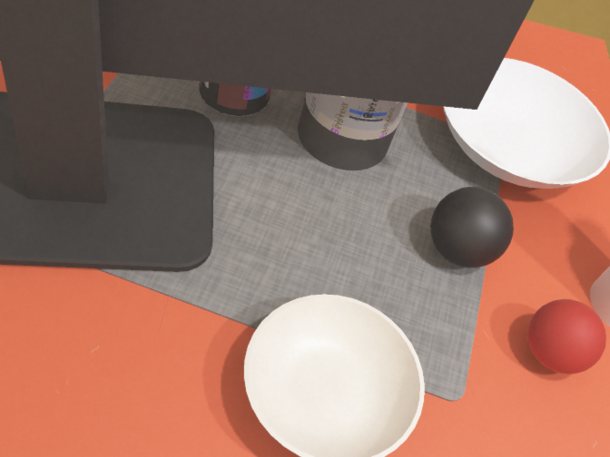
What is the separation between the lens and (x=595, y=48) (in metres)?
0.817

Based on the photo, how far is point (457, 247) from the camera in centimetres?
52.7

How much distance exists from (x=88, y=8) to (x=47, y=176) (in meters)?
0.154

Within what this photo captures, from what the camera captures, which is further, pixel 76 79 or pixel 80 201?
pixel 80 201

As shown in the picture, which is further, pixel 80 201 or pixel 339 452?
pixel 80 201

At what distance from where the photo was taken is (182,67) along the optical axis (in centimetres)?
45.8

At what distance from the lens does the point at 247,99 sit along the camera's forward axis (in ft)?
1.984

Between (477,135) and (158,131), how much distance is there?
30.9cm

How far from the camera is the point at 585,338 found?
0.483m

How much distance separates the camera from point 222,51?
449 mm

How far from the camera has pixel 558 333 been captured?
1.601ft

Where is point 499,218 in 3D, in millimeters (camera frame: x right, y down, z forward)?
(152, -7, 522)

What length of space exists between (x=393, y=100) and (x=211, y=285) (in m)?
0.193

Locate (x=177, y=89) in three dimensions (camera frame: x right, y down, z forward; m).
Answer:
(-0.118, -0.130, 0.632)

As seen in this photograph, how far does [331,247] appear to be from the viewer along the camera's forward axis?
0.554 m

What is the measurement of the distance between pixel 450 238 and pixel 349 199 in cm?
10.2

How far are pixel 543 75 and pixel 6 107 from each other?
510 mm

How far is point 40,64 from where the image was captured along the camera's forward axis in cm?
41.6

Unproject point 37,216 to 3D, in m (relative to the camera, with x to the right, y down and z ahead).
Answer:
(-0.198, -0.009, 0.508)

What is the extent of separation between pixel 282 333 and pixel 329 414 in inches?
2.55
